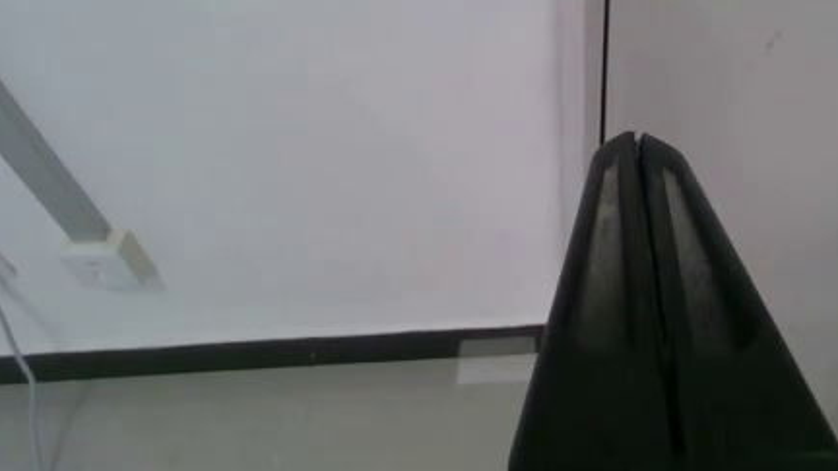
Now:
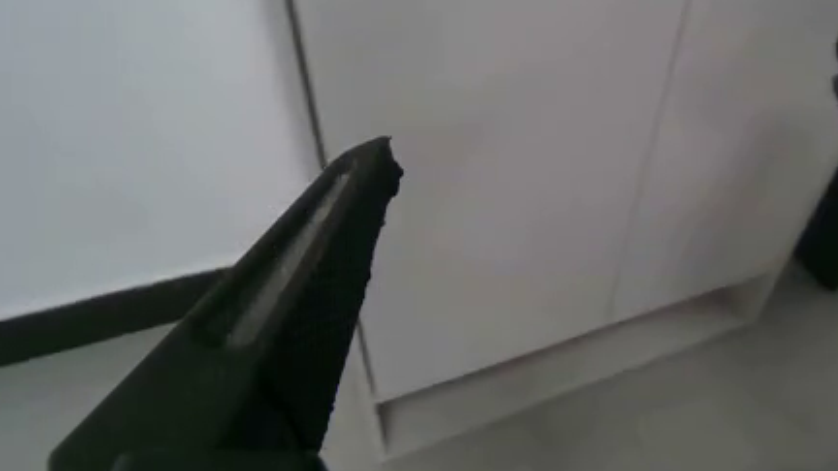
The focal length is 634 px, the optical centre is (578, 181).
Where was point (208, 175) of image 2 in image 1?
[500, 265]
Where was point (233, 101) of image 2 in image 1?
[531, 221]
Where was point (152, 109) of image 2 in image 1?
[476, 220]
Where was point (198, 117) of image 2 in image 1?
[505, 228]
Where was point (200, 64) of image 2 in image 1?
[516, 196]
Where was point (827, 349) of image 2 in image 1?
out of view
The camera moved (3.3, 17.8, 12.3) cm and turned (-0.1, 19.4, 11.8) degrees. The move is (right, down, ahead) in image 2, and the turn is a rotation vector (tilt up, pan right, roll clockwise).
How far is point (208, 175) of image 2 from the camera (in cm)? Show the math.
In image 1: (500, 265)
Lens distortion: small
With the camera's turn undone = (500, 265) rotated by (0.1, -19.4, -11.8) degrees = (287, 312)
Disparity in y = 312 - 175 = 137 px
Pixels from centre = 312 - 181 = 131 px
Depth = (focal length * move down - pixels from centre * move ahead) / disparity = (634 * 17.8 - 131 * 12.3) / 137 = (11285.2 - 1611.3) / 137 = 9673.9 / 137 = 70.6 cm
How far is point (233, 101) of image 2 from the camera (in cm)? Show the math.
In image 1: (531, 221)
Lens distortion: small
With the camera's turn undone = (531, 221) rotated by (0.1, -19.4, -11.8) degrees = (313, 256)
Disparity in y = 256 - 101 = 155 px
Pixels from centre = 256 - 181 = 75 px
Depth = (focal length * move down - pixels from centre * move ahead) / disparity = (634 * 17.8 - 75 * 12.3) / 155 = (11285.2 - 922.5) / 155 = 10362.7 / 155 = 66.9 cm
